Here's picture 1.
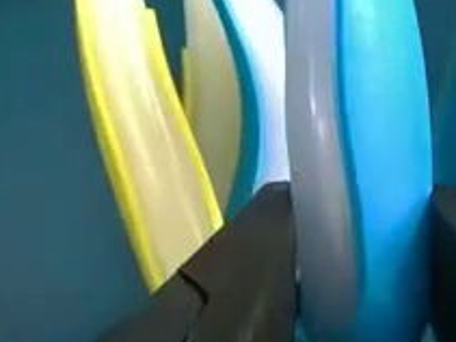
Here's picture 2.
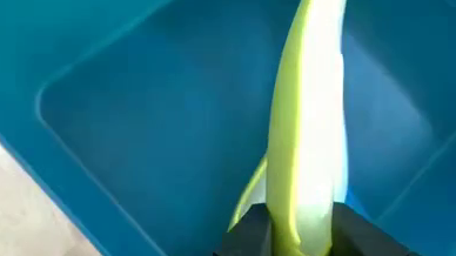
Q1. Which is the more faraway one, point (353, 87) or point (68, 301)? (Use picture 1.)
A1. My answer is point (68, 301).

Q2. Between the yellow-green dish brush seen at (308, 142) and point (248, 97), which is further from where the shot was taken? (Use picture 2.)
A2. point (248, 97)

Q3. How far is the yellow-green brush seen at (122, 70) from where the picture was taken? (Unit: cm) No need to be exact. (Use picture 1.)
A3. Roughly 14 cm from the viewpoint.

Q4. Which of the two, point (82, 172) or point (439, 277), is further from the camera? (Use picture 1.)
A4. Point (82, 172), I'd say.

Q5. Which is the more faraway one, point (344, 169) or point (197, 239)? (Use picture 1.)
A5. Farther: point (197, 239)

